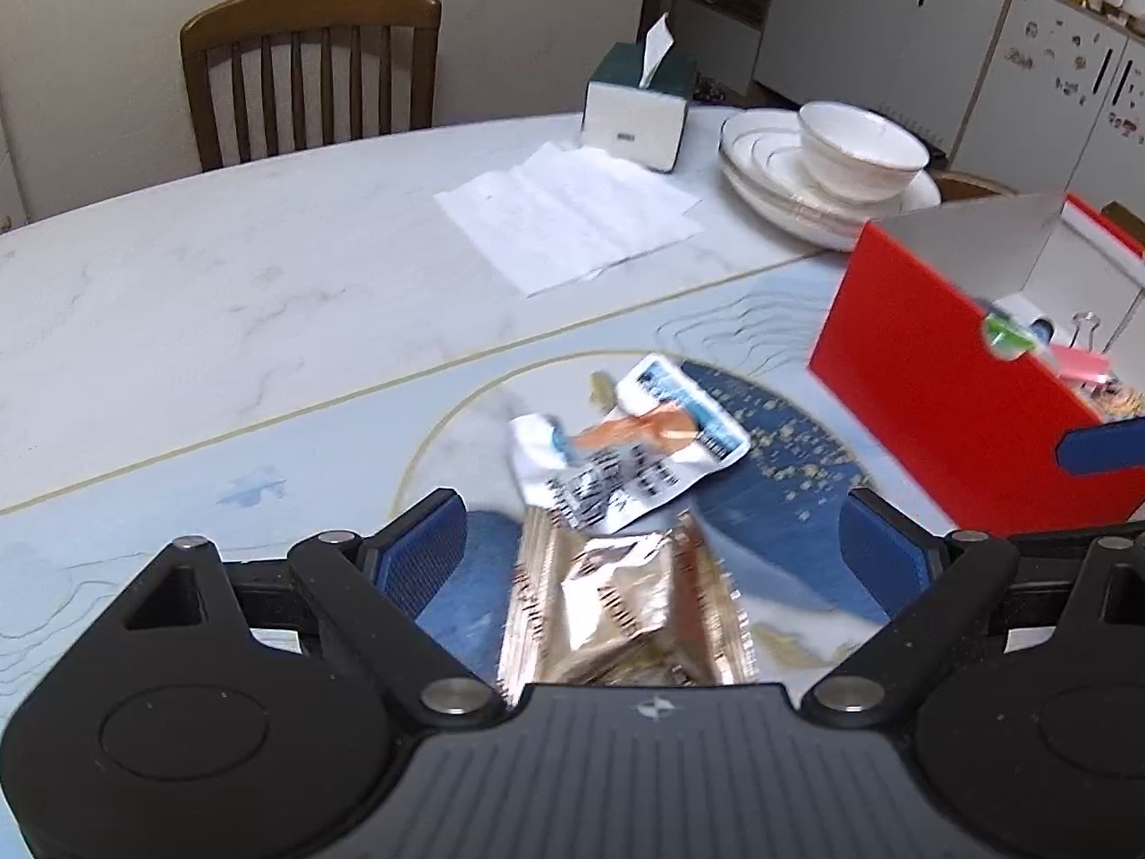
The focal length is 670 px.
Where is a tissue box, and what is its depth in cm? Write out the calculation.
Position in the image: (637, 105)
Endpoints: (588, 91), (685, 115)
Size in pixels = √((685 - 588)² + (115 - 91)²) = 100 px
True size ≈ 8.5 cm
Distance from the camera = focal length · true size / size in pixels = 670 · 8.5 / 100 = 57.0 cm
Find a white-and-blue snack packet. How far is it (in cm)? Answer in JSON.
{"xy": [631, 449], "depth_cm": 31.8}
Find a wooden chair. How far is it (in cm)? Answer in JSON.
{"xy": [312, 9], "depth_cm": 90.3}
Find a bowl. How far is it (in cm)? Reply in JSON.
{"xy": [850, 163], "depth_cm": 48.3}
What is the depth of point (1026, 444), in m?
0.286
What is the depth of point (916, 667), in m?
0.063
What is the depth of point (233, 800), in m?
0.038
